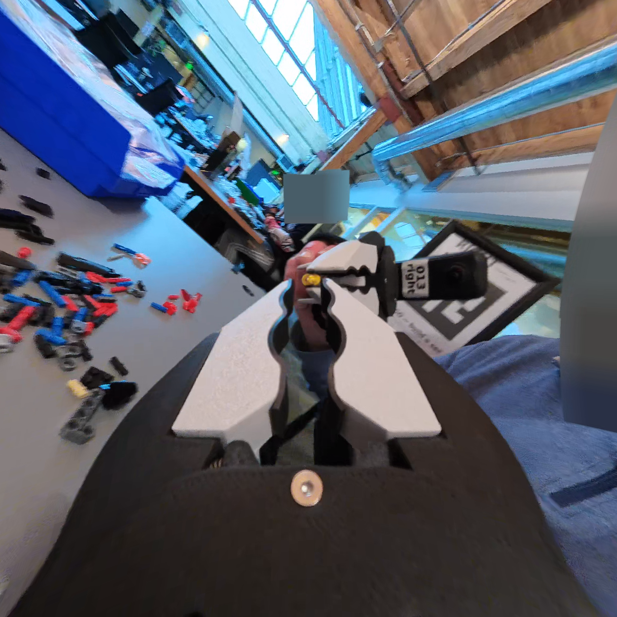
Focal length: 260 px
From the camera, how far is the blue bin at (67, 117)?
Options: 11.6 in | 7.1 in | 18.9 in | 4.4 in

11.6 in

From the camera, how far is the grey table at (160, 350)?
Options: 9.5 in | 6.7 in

9.5 in

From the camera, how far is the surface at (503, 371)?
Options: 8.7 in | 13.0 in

13.0 in

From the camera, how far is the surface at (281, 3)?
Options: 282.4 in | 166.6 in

166.6 in

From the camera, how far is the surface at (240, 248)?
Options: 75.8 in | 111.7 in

75.8 in

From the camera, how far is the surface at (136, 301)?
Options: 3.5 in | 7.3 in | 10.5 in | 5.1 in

10.5 in

